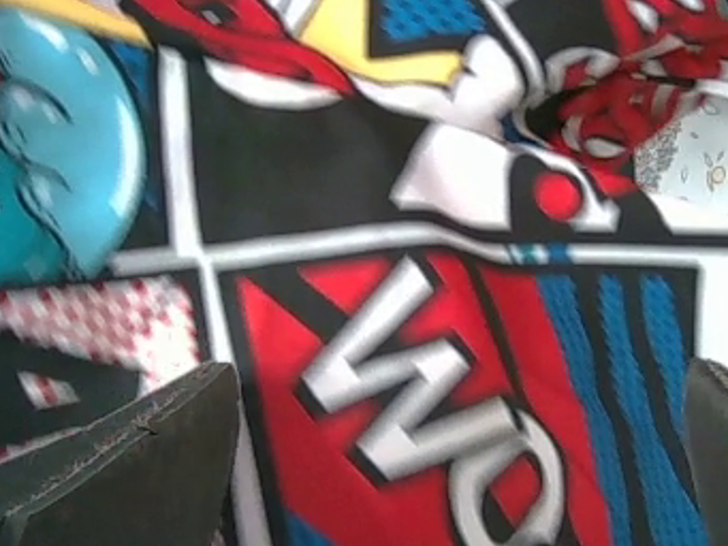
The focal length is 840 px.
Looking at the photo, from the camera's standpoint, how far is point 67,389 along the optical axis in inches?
5.96

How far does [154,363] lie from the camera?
6.17 inches

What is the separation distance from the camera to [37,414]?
14.8cm

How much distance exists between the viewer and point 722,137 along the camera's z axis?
0.355 m

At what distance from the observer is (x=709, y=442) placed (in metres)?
0.126

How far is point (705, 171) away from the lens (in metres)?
0.361

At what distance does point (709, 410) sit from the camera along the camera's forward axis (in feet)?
0.412

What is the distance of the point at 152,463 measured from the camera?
0.111m
